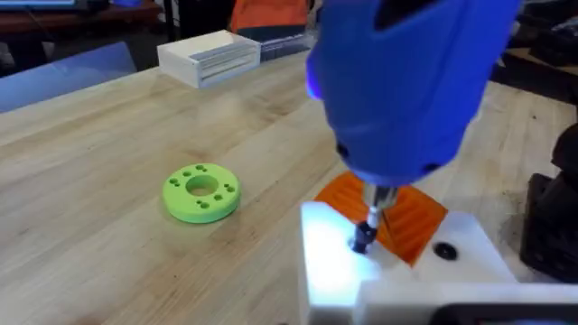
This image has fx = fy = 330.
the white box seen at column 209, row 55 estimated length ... 21.4 cm.
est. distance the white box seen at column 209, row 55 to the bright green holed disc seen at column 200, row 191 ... 34.7 cm.
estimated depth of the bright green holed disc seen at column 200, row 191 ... 40.2 cm.
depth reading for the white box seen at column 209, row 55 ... 64.1 cm.
